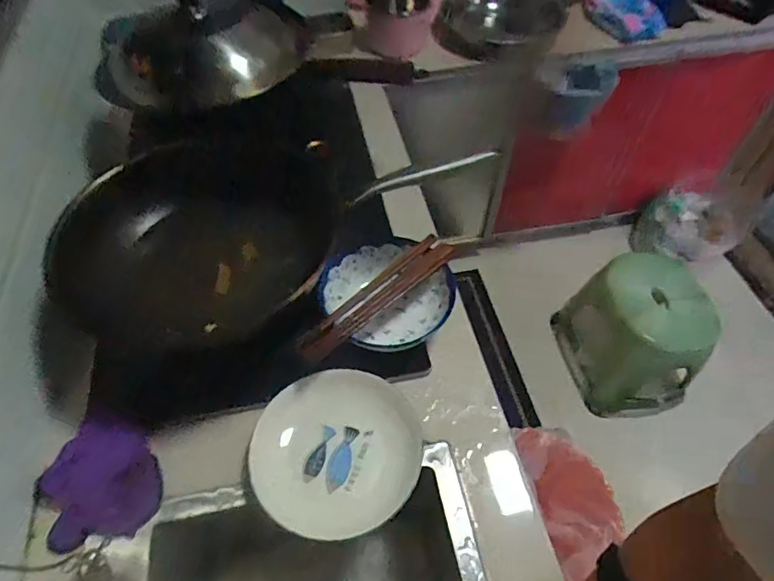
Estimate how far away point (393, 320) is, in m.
0.613
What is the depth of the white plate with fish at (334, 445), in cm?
54.5
